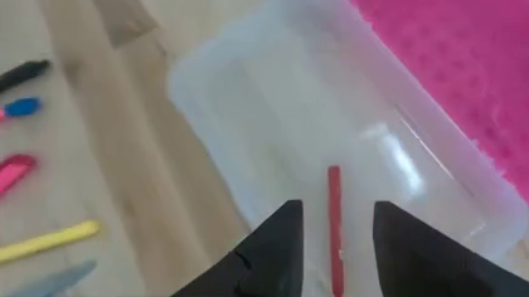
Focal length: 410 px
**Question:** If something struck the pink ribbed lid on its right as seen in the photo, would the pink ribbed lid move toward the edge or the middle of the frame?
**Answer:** the middle

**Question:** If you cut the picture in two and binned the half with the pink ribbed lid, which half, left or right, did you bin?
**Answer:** right

